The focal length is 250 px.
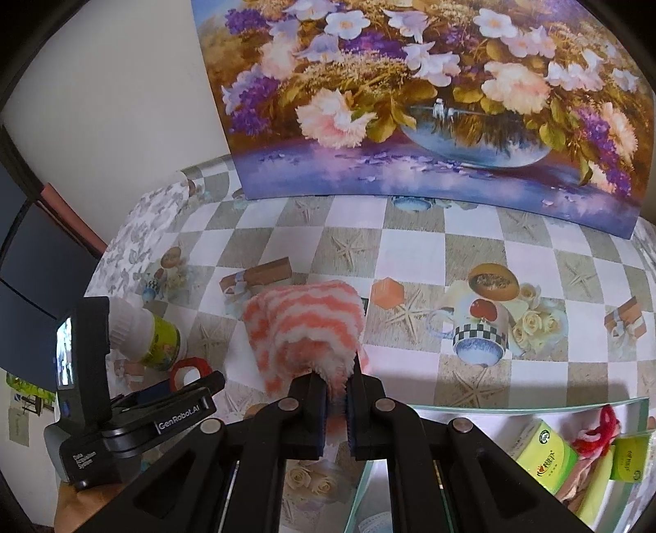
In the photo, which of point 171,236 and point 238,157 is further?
point 171,236

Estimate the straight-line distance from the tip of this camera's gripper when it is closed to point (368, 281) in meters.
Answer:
0.121

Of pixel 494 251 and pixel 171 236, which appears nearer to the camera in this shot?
pixel 494 251

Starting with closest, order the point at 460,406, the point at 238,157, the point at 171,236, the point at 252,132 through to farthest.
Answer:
the point at 460,406, the point at 252,132, the point at 238,157, the point at 171,236

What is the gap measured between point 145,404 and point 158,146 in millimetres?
562

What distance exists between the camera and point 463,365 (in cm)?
17.9

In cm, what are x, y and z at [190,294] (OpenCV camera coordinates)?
(-18.5, 0.7, 29.2)

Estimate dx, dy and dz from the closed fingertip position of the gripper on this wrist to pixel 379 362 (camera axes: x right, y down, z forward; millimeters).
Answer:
(38, 25, 71)

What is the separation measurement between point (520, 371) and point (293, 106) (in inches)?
13.77

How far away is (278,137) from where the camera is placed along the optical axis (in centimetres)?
26.3

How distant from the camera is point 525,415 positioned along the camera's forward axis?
140 mm

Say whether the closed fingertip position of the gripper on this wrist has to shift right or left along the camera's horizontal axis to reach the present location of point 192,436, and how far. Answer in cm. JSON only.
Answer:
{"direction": "left", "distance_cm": 4.2}

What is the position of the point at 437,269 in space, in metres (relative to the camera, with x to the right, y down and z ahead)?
(0.100, -0.018, 0.224)

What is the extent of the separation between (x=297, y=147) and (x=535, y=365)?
0.339m

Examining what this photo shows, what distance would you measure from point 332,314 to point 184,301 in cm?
26.3

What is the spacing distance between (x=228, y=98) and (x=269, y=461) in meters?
0.356

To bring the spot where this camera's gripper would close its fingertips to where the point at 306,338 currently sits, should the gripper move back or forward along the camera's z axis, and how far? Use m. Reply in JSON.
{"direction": "back", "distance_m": 0.024}

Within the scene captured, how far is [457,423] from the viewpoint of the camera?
63mm

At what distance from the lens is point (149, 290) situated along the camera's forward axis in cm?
32.4

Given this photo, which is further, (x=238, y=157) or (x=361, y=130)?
(x=238, y=157)

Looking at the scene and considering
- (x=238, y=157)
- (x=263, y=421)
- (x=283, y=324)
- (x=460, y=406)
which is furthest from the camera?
(x=238, y=157)

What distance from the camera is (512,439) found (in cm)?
13.5

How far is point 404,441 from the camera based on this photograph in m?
0.058

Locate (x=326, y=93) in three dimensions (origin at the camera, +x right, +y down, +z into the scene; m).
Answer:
(-0.006, -0.208, 0.209)

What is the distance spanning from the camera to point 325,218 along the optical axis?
0.950 feet

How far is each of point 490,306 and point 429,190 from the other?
14.7cm

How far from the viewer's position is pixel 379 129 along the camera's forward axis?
0.741ft
